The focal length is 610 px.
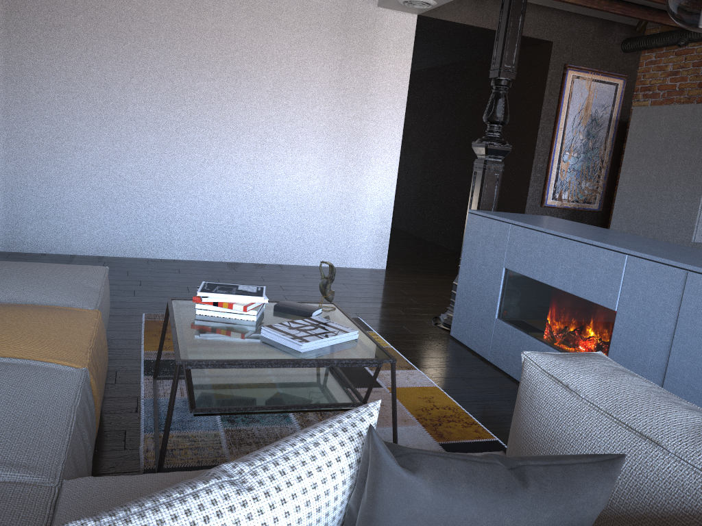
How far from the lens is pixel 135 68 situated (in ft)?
16.3

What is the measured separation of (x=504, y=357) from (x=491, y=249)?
0.63 meters

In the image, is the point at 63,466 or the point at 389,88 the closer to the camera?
the point at 63,466

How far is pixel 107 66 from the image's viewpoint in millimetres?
4908

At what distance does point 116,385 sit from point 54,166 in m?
2.99

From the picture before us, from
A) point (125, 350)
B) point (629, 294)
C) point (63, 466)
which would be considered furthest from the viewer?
point (125, 350)

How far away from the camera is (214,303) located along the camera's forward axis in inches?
95.3

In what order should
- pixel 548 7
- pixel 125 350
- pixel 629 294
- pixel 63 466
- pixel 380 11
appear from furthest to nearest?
1. pixel 548 7
2. pixel 380 11
3. pixel 125 350
4. pixel 629 294
5. pixel 63 466

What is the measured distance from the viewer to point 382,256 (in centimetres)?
603

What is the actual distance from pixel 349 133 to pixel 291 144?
1.83 ft

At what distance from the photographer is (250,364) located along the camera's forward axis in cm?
202

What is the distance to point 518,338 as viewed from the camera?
3260 mm

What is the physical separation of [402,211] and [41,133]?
18.6 ft

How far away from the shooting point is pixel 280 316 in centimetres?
254

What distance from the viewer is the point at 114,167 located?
5.08m

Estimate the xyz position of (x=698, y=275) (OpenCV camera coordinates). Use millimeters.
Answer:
(1275, 32, 2231)

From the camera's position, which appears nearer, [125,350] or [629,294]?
[629,294]

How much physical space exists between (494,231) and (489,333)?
590mm

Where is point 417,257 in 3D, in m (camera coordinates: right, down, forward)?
(0.77, -0.11, 7.03)

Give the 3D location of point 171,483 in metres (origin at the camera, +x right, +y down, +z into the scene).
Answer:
(-0.39, 0.47, 1.30)

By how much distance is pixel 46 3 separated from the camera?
4.68m

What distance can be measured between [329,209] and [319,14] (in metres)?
1.74

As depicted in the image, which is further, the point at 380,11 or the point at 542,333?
the point at 380,11
